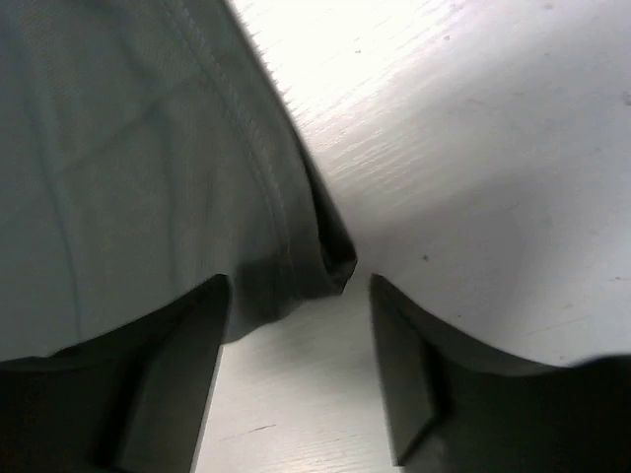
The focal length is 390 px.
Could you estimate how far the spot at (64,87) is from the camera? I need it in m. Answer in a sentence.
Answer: Along the camera's viewing axis, the spot at (64,87) is 0.144 meters out.
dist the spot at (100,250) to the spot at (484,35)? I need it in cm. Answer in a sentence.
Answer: The Euclidean distance from the spot at (100,250) to the spot at (484,35) measures 16.9 centimeters.
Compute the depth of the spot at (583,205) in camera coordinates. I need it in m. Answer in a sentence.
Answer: The range from the camera to the spot at (583,205) is 0.121 meters.
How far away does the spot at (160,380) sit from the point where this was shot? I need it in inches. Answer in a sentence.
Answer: The camera is separated from the spot at (160,380) by 3.3 inches.
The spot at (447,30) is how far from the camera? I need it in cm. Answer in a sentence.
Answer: Seen from the camera, the spot at (447,30) lies at a depth of 11.1 centimeters.
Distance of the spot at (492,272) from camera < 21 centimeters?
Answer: Yes.
